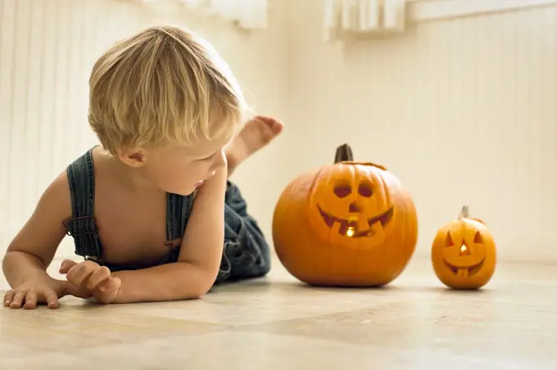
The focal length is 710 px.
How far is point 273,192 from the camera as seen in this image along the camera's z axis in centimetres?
279

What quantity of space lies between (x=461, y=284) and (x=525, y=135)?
1.17m

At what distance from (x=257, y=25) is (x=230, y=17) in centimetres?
11

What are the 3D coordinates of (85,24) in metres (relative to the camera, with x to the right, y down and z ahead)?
(-0.57, -0.48, 2.11)

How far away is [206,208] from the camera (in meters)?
1.09

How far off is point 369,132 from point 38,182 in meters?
1.18

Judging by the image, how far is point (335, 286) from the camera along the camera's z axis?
52.4 inches

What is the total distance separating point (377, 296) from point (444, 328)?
0.36 m

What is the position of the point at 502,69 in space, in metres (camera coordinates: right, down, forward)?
(0.73, -0.37, 2.31)

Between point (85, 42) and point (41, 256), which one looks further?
point (85, 42)

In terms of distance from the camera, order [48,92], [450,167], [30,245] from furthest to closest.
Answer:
1. [450,167]
2. [48,92]
3. [30,245]

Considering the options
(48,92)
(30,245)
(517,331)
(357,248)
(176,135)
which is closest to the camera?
(517,331)

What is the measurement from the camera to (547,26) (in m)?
2.23

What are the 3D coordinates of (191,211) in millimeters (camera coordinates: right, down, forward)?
(-134, 41, 1097)

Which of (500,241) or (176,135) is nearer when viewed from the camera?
(176,135)

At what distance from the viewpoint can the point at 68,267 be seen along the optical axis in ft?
2.95

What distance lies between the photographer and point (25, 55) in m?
1.97

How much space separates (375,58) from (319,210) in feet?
4.67

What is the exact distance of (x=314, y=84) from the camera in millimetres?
2758

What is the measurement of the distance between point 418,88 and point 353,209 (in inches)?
51.8

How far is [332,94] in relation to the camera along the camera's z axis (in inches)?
106

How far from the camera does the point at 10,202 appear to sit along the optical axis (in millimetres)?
1976
